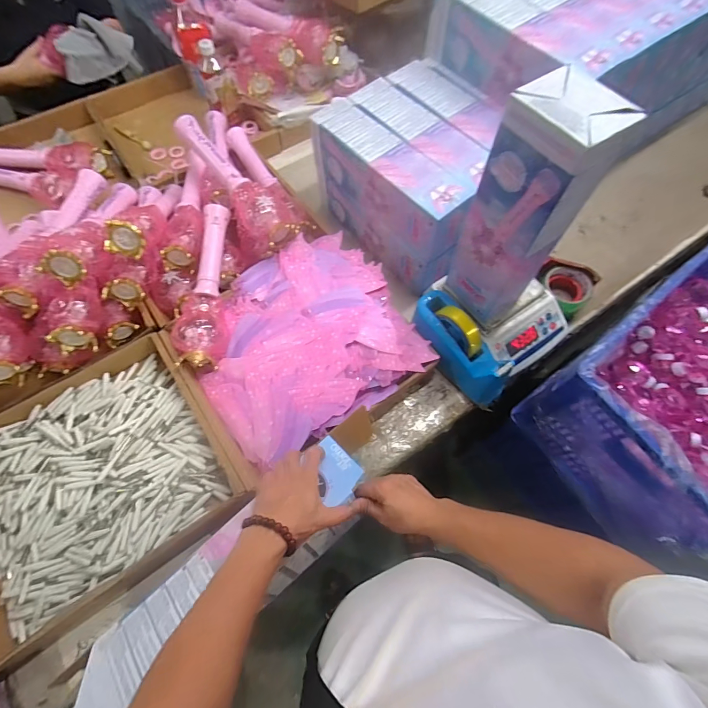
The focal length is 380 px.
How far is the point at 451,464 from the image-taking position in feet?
4.537

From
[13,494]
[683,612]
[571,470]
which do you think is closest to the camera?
[683,612]

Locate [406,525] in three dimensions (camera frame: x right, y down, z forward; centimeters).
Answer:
(6.9, 22.4, 49.2)

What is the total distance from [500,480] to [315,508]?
0.863m

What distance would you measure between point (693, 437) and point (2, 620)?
1209 mm

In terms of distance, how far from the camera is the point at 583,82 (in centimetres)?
40.6

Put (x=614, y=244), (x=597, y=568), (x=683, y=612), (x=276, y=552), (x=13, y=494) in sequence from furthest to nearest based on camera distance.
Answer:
(x=614, y=244) → (x=13, y=494) → (x=276, y=552) → (x=597, y=568) → (x=683, y=612)

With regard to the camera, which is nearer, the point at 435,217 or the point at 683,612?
the point at 683,612

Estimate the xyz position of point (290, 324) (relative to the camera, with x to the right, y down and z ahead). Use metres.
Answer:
(-0.113, -0.051, 0.666)

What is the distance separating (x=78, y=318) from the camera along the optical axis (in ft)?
2.025

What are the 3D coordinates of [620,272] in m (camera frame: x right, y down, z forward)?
(0.583, -0.179, 0.828)

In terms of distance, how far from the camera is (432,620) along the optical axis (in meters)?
0.311

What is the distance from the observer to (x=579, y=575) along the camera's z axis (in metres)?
0.352

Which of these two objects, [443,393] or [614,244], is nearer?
[443,393]

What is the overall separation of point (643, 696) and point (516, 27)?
0.846 meters

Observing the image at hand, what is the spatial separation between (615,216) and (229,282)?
88.3 centimetres

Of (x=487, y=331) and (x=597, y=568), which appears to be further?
(x=487, y=331)

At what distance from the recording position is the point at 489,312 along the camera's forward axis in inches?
25.48

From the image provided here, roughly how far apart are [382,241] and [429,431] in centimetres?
39.1

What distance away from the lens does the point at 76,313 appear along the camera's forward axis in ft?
2.019

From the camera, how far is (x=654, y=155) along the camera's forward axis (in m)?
0.937

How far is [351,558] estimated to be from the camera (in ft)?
3.938

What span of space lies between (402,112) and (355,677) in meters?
0.823
